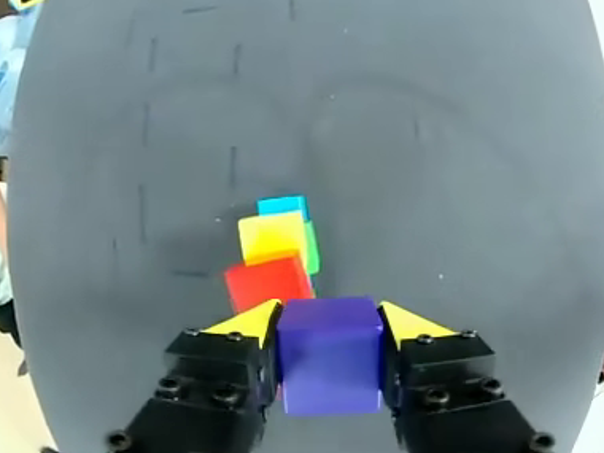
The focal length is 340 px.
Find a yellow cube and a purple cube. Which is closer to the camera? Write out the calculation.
Yellow cube: pixel (272, 236), depth: about 16.5 cm
Purple cube: pixel (329, 337), depth: about 8.9 cm
Depths: 8.9 < 16.5
Closer: purple cube
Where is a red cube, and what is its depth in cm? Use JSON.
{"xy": [278, 278], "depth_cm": 13.4}
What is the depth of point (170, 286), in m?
0.248
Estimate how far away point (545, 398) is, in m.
0.235
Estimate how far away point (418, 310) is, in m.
0.246
